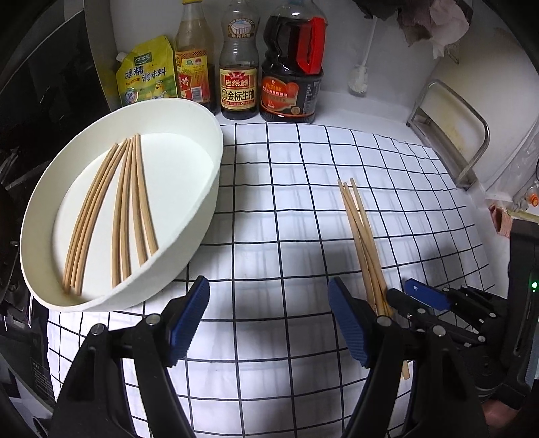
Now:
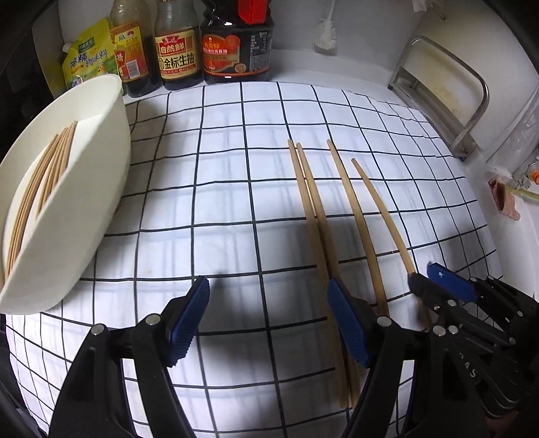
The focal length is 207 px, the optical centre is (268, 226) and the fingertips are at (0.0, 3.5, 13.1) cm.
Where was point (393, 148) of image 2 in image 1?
[410, 185]
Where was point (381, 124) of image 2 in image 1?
[402, 164]
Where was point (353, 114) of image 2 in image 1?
[382, 156]
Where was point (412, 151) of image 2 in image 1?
[424, 186]
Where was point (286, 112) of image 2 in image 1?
[333, 154]
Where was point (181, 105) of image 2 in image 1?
[249, 138]
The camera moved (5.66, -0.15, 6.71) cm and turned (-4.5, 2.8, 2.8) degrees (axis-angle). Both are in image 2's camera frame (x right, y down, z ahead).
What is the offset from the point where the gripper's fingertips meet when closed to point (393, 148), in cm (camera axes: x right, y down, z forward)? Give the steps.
Same point in image 1: (410, 185)
Lens distortion: too large to triangulate
Estimated depth ≈ 21.4 cm
Right of the camera ≈ 15.9 cm
Down from the camera ≈ -9.9 cm
Offset = (right, down, depth) − fingertips = (15.9, -9.9, 21.4) − (0.0, 3.5, 13.1) = (15.9, -13.4, 8.3) cm
Between the fingers? no
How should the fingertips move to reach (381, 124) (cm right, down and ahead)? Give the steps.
Same point in image 1: (402, 164)
Lens distortion: too large to triangulate
Estimated depth ≈ 22.7 cm
Right of the camera ≈ 15.4 cm
Down from the camera ≈ -13.9 cm
Offset = (right, down, depth) − fingertips = (15.4, -13.9, 22.7) − (0.0, 3.5, 13.1) = (15.4, -17.4, 9.6) cm
Between the fingers? no
